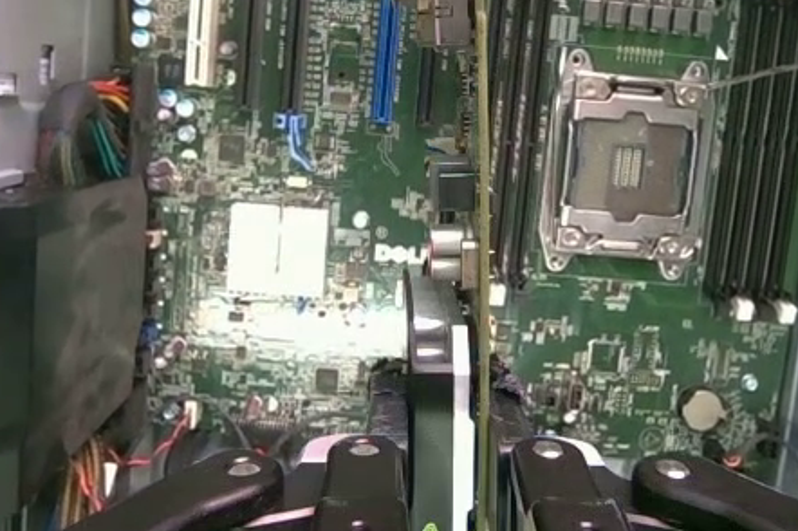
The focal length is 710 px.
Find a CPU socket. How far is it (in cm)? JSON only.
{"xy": [623, 141], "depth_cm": 32.7}
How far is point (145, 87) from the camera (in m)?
0.306
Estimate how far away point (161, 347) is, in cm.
33.3
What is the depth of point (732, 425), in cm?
34.6
